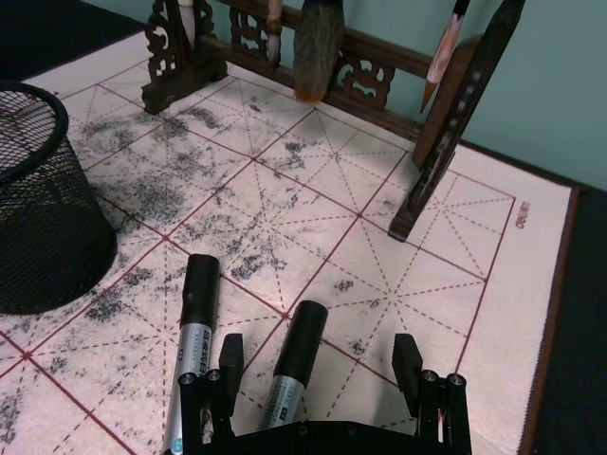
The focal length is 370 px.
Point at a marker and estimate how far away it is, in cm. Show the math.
Pixel: (199, 310)
Opposite edges: (177, 353), (208, 357)
Size in pixels = √((208 − 177)² + (357 − 353)²) = 31 px
Physical size ≈ 1.6 cm
Distance from the camera = focal length × physical size ÷ size in pixels = 370 × 1.6 ÷ 31 = 19.1 cm
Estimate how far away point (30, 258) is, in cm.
18.6
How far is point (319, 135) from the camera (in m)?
0.339
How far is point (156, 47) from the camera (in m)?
0.312
